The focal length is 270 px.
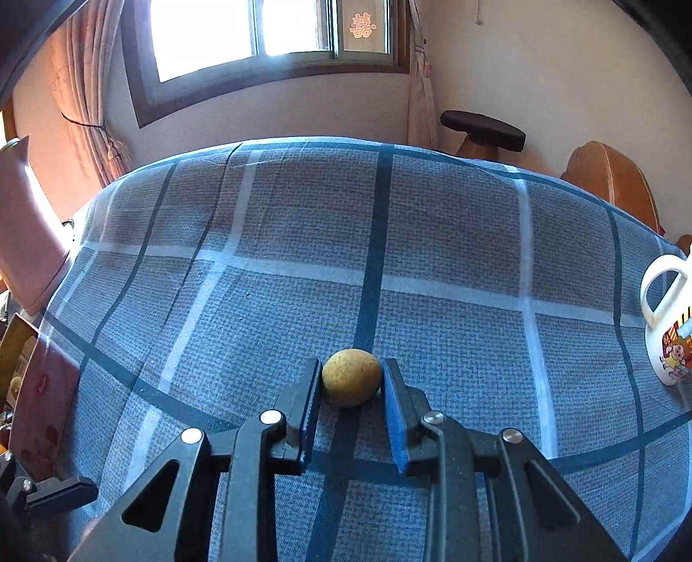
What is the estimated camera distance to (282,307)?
0.493ft

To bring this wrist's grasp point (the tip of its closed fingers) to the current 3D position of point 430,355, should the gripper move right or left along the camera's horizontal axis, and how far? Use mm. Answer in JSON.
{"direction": "right", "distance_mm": 41}

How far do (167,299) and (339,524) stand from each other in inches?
6.92

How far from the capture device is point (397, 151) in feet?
0.567

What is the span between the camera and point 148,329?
14.4cm

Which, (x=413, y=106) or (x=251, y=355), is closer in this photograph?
(x=251, y=355)

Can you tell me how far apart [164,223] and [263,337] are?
6.17 inches

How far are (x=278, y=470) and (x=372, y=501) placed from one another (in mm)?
52

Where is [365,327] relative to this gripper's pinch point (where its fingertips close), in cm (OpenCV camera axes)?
(0.8, -2.0, 1.4)

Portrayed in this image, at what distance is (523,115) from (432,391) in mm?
2270

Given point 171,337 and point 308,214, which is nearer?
point 171,337

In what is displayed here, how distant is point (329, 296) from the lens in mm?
154

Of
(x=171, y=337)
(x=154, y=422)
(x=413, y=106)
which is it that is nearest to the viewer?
(x=154, y=422)

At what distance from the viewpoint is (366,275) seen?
160 millimetres

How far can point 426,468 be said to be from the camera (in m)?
0.065

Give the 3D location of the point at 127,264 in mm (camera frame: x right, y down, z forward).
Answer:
(-208, -31, 183)

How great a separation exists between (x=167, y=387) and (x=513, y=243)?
0.233 m

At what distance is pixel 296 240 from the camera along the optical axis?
170mm

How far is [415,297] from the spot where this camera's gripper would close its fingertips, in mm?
58

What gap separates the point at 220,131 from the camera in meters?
0.870

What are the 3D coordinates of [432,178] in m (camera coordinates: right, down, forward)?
(0.057, -0.082, 0.163)

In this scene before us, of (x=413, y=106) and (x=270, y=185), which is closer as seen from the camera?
(x=270, y=185)

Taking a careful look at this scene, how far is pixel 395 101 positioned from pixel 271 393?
2.101 m

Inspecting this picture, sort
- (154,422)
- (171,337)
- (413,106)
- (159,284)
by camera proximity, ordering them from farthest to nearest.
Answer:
1. (413,106)
2. (159,284)
3. (171,337)
4. (154,422)

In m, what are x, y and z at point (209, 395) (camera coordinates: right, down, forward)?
(-0.072, 0.050, 0.116)

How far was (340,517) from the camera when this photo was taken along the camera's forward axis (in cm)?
8.4

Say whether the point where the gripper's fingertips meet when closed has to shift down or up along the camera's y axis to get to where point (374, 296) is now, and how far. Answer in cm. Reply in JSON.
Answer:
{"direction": "up", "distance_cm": 3.7}
